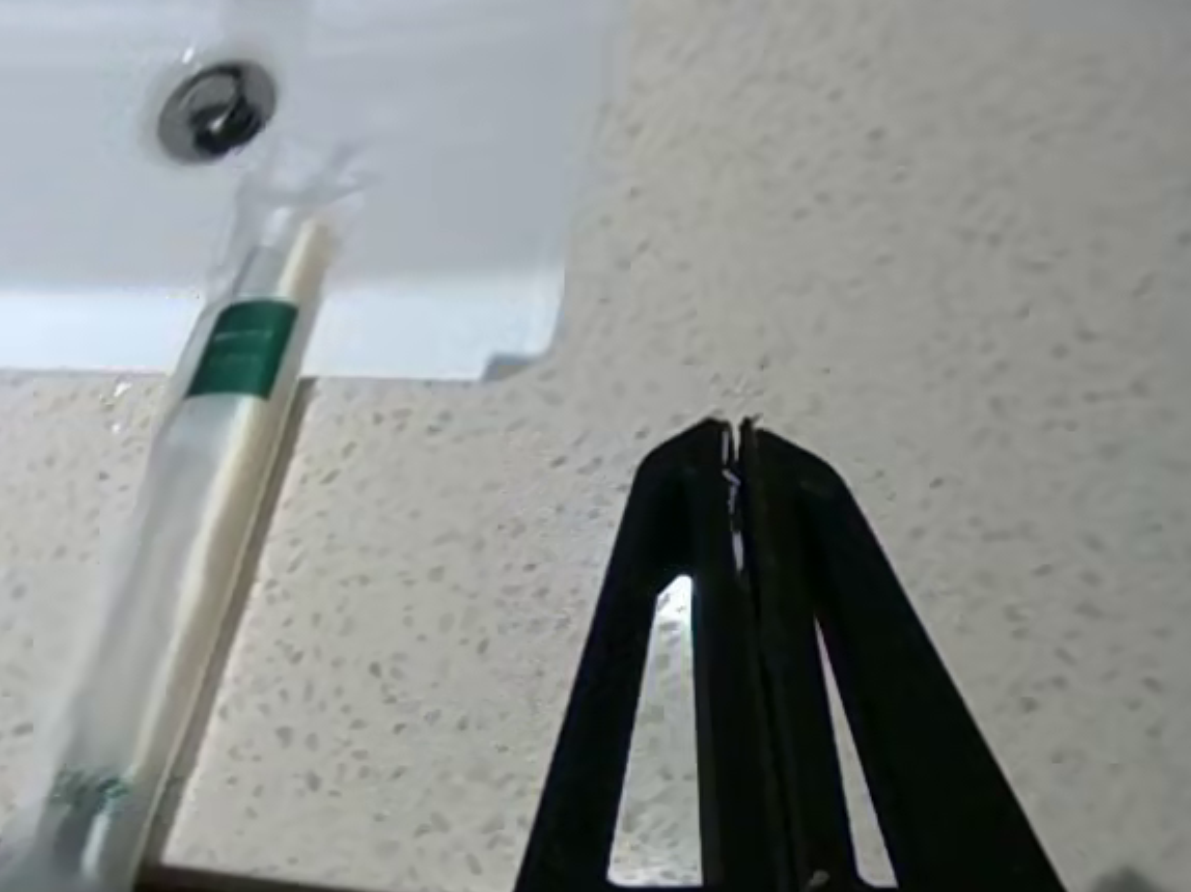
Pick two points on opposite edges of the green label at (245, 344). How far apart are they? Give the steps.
Real size ≈ 2.7 cm
Edges: (228, 393), (262, 300)
Size in pixels = √((262 − 228)² + (393 − 300)²) = 99 px
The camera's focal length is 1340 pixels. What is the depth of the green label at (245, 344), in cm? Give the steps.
Distance from the camera = focal length × real size / size in pixels = 1340 × 2.7 / 99 = 36.5 cm
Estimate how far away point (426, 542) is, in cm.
32.8
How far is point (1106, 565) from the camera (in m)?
0.288
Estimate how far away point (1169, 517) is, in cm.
28.9
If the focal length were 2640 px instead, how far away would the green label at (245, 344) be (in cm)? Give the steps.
Distance from the camera = focal length × real size / size in pixels = 2640 × 2.7 / 99 = 72.0 cm
